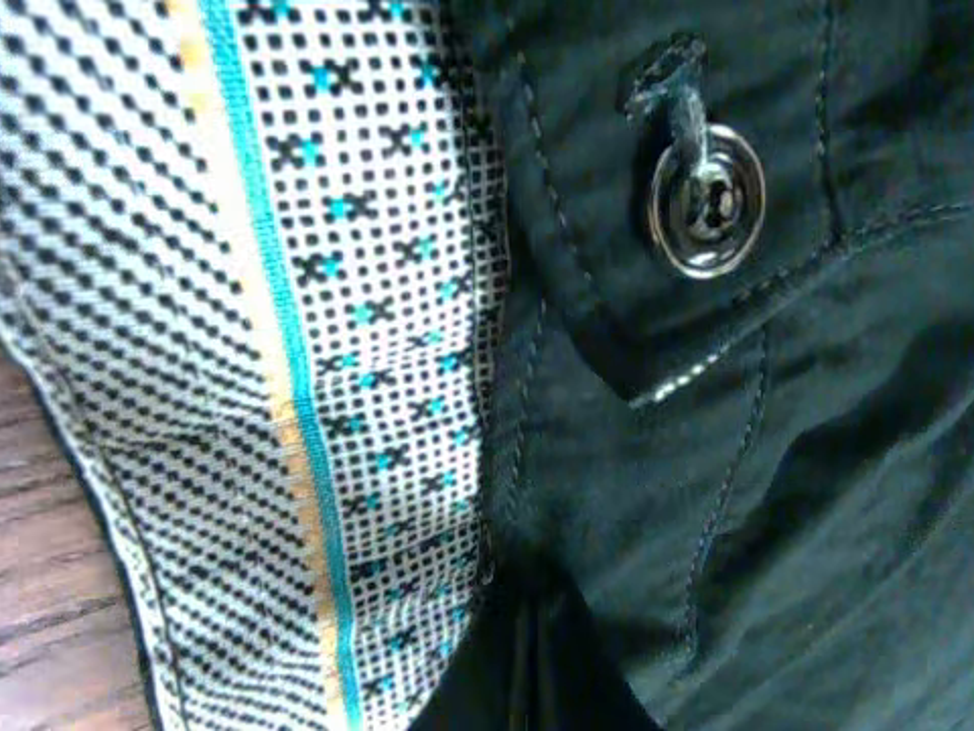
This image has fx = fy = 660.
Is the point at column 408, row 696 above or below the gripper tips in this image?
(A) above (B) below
B
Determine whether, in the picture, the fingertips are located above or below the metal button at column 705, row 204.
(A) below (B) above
A
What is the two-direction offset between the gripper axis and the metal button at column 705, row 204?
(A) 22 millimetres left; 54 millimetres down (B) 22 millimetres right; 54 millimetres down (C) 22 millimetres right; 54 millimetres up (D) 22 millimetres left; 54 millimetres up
C
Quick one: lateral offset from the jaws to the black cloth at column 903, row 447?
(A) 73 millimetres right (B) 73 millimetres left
A
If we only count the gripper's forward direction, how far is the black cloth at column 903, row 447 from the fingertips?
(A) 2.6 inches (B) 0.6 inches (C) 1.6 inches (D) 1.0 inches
C
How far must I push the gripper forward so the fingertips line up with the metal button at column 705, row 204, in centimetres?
1.3 centimetres.
